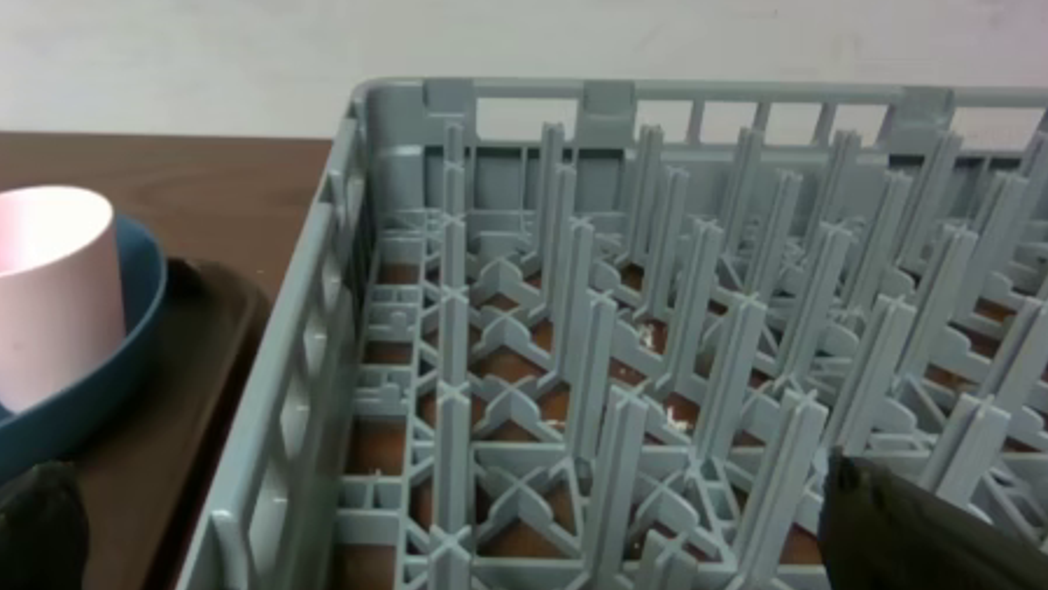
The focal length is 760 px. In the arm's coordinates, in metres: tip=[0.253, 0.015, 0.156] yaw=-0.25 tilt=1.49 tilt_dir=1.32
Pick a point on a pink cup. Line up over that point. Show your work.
Pink cup: pixel (47, 301)
Where the gripper would land: below the image
Offset right in the image ≈ -0.153 m
Offset up in the image ≈ 0.178 m
Image right, in the arm's axes = (cos(yaw), sin(yaw)) = (cos(-0.25), sin(-0.25)) = (0.969, -0.247)
Image up, in the arm's axes = (-sin(yaw), cos(yaw)) = (0.247, 0.969)
Move = offset right · image right + offset up · image up = -0.153 · (0.969, -0.247) + 0.178 · (0.247, 0.969) = (-0.104, 0.210) m
Target = tip + move = (0.253, 0.015) + (-0.104, 0.210) = (0.149, 0.225) m
Length of the move = √((-0.104)² + 0.210²) = 0.234 m
Lined up before moving (within 0.02 m)? 0.234 ≥ 0.02, so no
